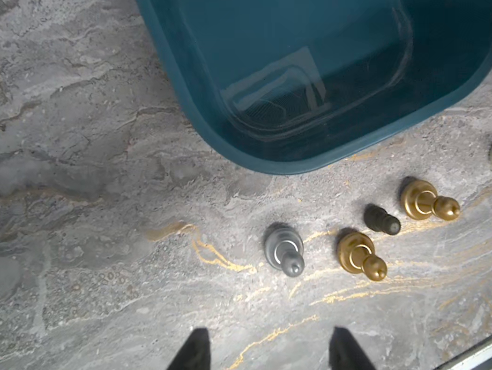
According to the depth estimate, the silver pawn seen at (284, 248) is 189 mm from the camera.
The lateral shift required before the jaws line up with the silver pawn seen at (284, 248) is 7 mm to the right.
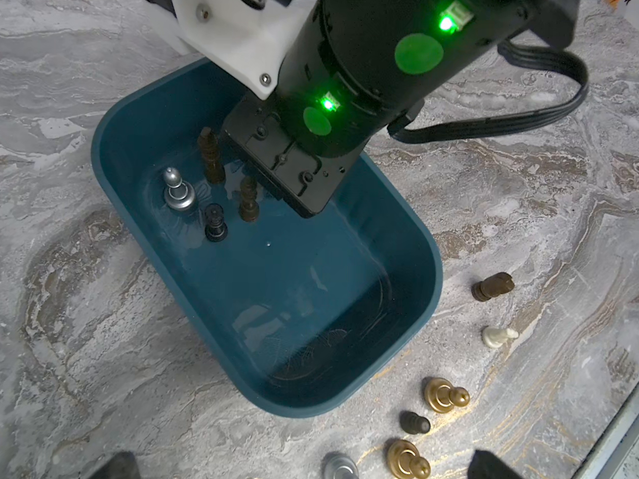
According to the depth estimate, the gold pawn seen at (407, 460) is 247 mm from the camera.
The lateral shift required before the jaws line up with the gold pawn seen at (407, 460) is 72 mm to the right.
